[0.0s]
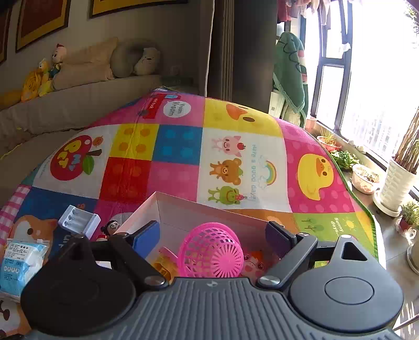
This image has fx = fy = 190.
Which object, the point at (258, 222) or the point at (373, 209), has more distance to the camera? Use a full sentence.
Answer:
As for the point at (258, 222) and the point at (373, 209), the farther away is the point at (373, 209).
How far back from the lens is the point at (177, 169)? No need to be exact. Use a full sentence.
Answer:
The camera sees the point at (177, 169) at a depth of 0.40 m.
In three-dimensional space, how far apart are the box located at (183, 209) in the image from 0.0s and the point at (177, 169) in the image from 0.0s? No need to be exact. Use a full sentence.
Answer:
The vector from the box located at (183, 209) in the image from 0.0s to the point at (177, 169) in the image from 0.0s has a length of 0.13 m.
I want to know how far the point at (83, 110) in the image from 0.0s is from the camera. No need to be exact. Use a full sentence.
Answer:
Along the camera's viewing axis, the point at (83, 110) in the image from 0.0s is 0.95 m out.
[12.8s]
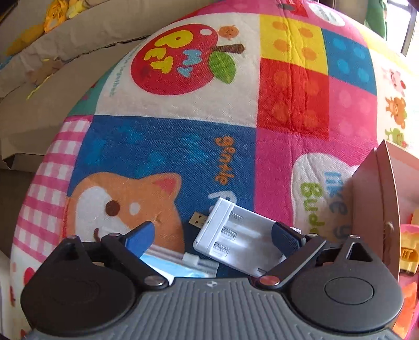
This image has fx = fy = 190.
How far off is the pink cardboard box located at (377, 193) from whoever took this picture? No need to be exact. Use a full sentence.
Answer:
The pink cardboard box located at (377, 193) sits 0.12 m from the camera.
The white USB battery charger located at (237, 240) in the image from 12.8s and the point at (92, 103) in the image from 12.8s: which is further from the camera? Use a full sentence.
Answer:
For the white USB battery charger located at (237, 240) in the image from 12.8s versus the point at (92, 103) in the image from 12.8s, the deeper object is the point at (92, 103) in the image from 12.8s.
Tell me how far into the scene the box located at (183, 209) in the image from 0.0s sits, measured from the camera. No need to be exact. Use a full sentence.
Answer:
The z-distance from the camera to the box located at (183, 209) in the image from 0.0s is 0.28 m.
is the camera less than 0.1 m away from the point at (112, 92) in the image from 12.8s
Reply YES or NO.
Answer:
NO.
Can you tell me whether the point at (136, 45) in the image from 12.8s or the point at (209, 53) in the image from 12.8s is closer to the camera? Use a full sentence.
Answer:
Of the point at (136, 45) in the image from 12.8s and the point at (209, 53) in the image from 12.8s, the lower depth value goes to the point at (209, 53) in the image from 12.8s.
